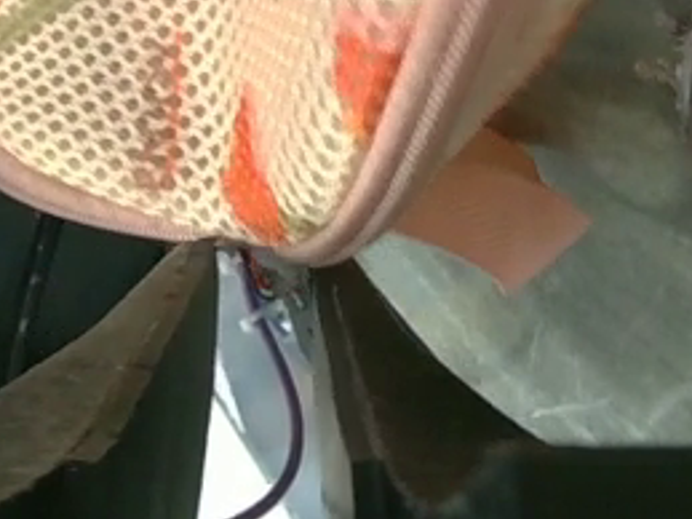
> Which is nearer in depth, point (x=14, y=399) or point (x=137, y=180)?
point (x=14, y=399)
> Which is nearer in depth, point (x=431, y=306) or point (x=367, y=314)?
point (x=367, y=314)
> Which is nearer in depth, point (x=297, y=242) or point (x=20, y=183)?
point (x=297, y=242)
> Could you check if point (x=626, y=407) is closer to the camera than 40 cm? Answer yes or no.
yes
